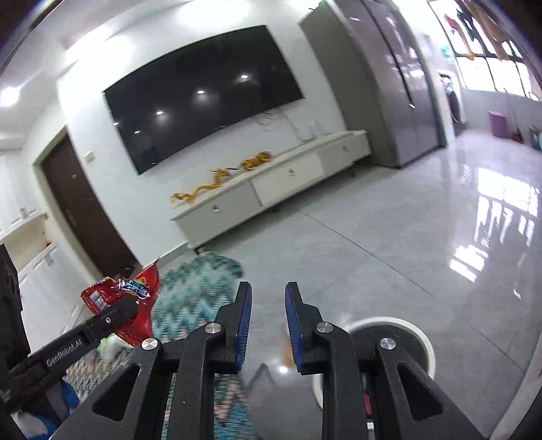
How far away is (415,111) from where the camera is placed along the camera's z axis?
132.8 cm

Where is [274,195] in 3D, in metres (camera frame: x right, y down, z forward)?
(0.053, -0.315, 1.588)

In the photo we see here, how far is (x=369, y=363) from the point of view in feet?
0.200

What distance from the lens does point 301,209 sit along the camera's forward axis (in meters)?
1.614

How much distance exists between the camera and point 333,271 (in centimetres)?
94.1

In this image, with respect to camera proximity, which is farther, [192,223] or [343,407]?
[192,223]

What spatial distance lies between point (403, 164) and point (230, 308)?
199.0 cm

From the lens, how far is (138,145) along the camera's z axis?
51.05 inches

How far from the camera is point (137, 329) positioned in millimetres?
143

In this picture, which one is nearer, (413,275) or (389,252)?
(413,275)

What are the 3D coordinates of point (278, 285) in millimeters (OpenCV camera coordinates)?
(54, 248, 1016)

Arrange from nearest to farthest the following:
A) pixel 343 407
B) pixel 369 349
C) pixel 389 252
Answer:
pixel 343 407, pixel 369 349, pixel 389 252

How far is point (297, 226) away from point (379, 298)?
2.682 ft

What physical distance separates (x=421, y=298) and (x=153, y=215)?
6.238 feet

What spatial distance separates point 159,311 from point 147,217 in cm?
150.0

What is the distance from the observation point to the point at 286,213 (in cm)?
166.5

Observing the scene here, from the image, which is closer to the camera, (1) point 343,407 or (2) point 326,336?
(1) point 343,407

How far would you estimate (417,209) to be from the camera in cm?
102.6

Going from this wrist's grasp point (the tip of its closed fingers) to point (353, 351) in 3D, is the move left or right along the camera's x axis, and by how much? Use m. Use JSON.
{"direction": "right", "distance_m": 0.030}

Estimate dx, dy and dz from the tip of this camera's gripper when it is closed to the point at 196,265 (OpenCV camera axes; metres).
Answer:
(-0.168, 0.034, 0.338)

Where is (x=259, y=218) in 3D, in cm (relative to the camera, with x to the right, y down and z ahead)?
(-6.9, -15.3, 179.4)

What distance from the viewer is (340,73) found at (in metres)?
1.395

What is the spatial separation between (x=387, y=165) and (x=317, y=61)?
1.257 m

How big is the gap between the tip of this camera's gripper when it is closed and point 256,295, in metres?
0.931

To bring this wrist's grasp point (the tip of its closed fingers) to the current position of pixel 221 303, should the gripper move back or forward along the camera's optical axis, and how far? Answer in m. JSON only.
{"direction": "forward", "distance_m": 0.205}

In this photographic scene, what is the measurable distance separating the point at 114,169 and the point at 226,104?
107.9 cm

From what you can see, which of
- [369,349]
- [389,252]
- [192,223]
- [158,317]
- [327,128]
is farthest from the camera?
[327,128]
